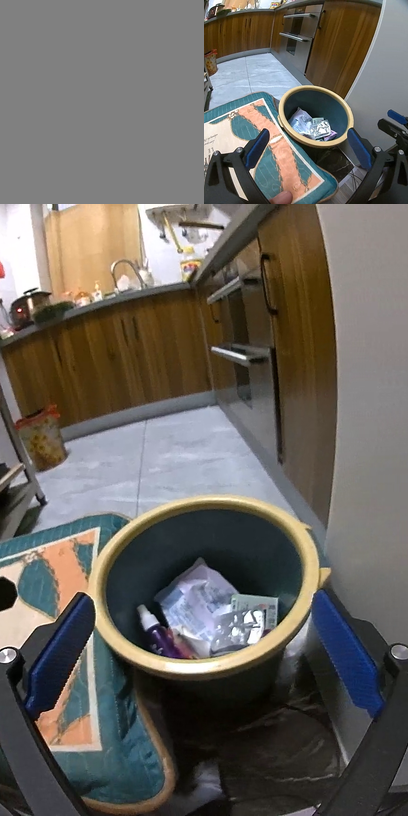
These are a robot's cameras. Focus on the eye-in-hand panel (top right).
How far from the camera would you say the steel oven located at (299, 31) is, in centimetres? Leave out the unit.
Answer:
66.2
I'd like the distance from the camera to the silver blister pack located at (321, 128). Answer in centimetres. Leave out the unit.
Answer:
38.6
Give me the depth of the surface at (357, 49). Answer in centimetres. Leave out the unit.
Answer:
36.5
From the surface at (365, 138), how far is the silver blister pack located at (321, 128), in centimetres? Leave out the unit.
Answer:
20.6
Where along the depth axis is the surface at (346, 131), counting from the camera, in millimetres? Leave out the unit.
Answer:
270
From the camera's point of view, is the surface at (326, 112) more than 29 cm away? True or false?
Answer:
True.
